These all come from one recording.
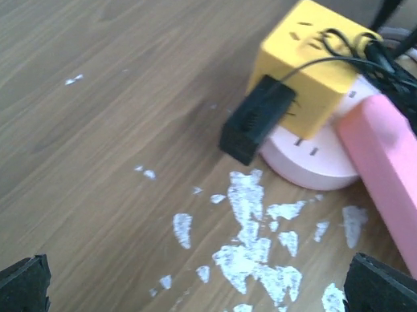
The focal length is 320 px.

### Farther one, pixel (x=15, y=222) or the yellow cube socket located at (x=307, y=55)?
pixel (x=15, y=222)

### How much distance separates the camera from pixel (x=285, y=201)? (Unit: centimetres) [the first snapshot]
24.8 cm

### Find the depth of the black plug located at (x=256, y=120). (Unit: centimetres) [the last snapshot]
19.3 cm

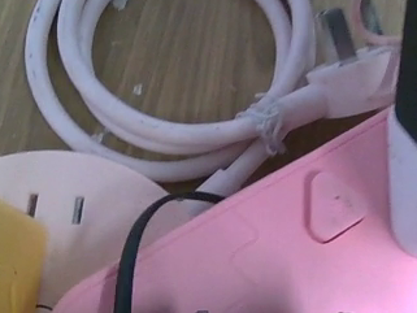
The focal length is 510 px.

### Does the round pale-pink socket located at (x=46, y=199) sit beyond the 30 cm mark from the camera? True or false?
false

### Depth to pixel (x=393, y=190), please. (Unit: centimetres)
11.3 cm

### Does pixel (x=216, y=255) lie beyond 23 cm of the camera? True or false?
false

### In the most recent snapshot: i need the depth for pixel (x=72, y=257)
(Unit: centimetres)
14.0 cm

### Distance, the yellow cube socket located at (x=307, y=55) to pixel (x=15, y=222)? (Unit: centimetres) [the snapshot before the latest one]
23.9 cm

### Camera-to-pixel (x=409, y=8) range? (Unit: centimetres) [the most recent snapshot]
8.1 cm

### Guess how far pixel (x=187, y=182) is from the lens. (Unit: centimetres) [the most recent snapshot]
17.5 cm

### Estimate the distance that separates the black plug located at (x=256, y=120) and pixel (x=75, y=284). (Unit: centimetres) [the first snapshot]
16.9 cm

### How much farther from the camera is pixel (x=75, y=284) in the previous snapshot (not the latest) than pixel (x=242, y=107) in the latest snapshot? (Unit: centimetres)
2.9 cm

